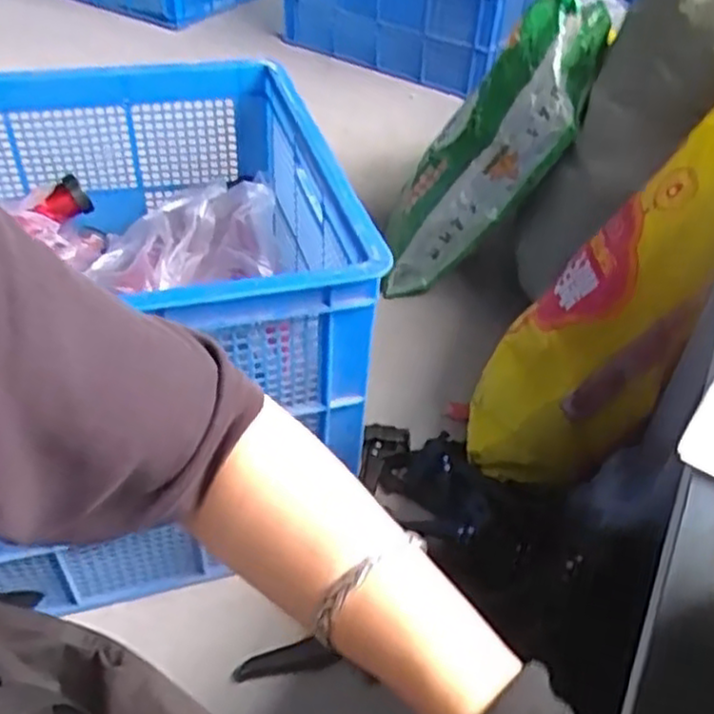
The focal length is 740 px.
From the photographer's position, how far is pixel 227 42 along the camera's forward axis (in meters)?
2.333

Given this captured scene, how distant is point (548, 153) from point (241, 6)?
1508 millimetres

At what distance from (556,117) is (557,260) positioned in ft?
0.796

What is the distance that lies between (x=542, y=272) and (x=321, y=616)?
1.070m

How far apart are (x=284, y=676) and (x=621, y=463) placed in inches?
20.66

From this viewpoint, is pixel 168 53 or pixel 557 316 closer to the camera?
pixel 557 316

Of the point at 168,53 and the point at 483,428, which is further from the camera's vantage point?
the point at 168,53

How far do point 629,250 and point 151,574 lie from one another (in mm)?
767

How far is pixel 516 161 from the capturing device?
124.6cm

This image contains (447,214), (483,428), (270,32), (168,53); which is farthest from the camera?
(168,53)

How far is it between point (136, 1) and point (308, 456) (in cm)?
235.1

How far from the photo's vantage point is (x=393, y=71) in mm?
2122

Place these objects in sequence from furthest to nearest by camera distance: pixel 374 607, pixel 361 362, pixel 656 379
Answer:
1. pixel 656 379
2. pixel 361 362
3. pixel 374 607

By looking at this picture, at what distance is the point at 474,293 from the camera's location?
146.3 cm

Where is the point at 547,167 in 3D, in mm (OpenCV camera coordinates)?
(300, -298, 1149)

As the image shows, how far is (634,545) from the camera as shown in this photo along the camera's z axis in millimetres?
945

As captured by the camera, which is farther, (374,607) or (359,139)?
(359,139)

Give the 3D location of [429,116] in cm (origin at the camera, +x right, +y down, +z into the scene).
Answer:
(19.3, -63.4, 194.2)

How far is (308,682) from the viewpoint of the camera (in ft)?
3.043

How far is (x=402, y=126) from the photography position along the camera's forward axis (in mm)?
1944

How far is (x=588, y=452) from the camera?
103.2 cm

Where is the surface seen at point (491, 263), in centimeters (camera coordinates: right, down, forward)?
(25.5, -17.7, 138.6)

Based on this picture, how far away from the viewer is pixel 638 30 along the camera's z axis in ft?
3.618
